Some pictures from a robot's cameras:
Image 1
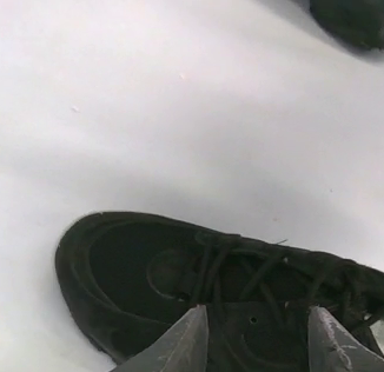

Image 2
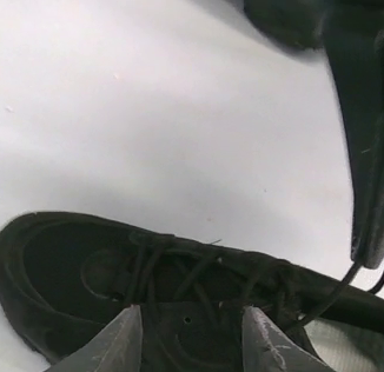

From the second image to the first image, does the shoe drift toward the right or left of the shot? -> right
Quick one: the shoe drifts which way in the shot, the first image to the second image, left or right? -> left
